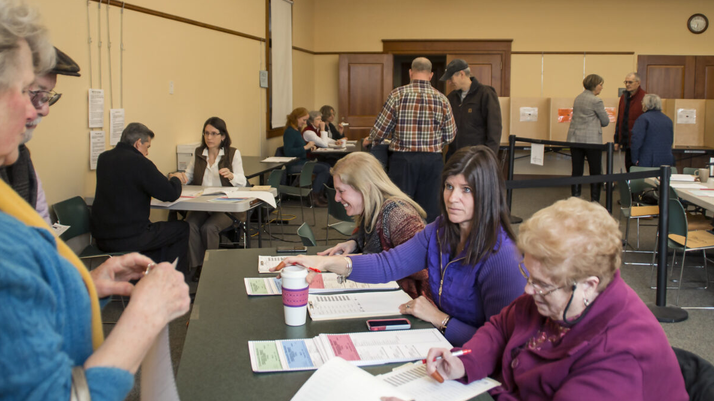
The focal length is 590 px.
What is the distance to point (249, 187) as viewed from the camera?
16.0 feet

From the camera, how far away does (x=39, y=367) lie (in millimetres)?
795

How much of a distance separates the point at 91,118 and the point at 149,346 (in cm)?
397

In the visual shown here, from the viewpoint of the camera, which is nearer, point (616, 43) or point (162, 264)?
point (162, 264)

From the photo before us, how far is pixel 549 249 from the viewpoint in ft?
4.27

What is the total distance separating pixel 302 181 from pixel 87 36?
2.92 m

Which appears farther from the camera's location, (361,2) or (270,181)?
(361,2)

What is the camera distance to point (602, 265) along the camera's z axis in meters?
1.28

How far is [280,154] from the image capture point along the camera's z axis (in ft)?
26.1

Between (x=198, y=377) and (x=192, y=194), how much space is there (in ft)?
10.5

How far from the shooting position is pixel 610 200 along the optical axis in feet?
15.4

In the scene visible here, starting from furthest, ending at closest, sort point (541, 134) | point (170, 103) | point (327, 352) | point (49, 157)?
point (541, 134) > point (170, 103) > point (49, 157) > point (327, 352)

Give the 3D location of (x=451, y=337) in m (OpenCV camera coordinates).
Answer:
(0.28, 0.42, 1.77)

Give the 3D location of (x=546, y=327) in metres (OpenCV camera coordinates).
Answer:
(0.46, 0.31, 1.41)

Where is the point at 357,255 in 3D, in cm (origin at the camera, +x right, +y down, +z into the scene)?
(0, 20, 219)

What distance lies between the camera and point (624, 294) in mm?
1279

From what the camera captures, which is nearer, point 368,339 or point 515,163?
point 368,339

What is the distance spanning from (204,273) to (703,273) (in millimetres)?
4406

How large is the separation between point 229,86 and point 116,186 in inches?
140

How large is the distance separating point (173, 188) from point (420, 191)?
2105mm

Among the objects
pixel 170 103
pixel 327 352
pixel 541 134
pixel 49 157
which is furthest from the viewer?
pixel 541 134

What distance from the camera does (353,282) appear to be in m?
2.21

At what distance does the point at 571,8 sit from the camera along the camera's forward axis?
33.6 feet
